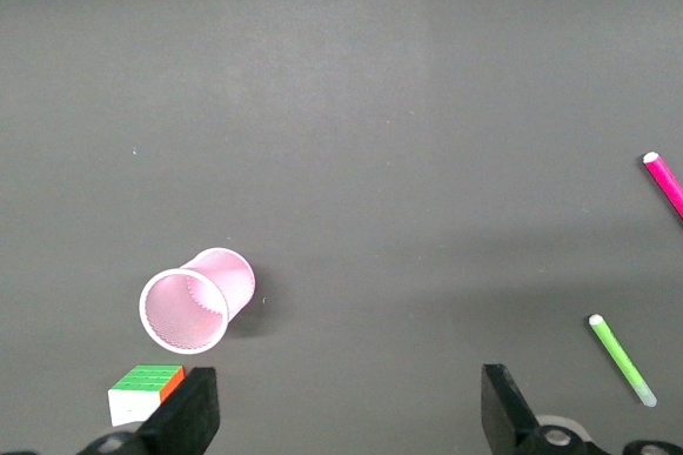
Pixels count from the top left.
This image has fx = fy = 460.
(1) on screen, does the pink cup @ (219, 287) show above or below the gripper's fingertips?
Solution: above
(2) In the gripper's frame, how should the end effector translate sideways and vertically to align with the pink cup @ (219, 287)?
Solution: 151 mm left / 27 mm down
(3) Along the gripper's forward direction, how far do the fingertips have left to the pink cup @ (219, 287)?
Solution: 290 mm
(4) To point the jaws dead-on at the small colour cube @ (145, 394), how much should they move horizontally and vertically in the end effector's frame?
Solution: 254 mm left / 160 mm down
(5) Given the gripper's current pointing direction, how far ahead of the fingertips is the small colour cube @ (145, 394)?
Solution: 331 mm
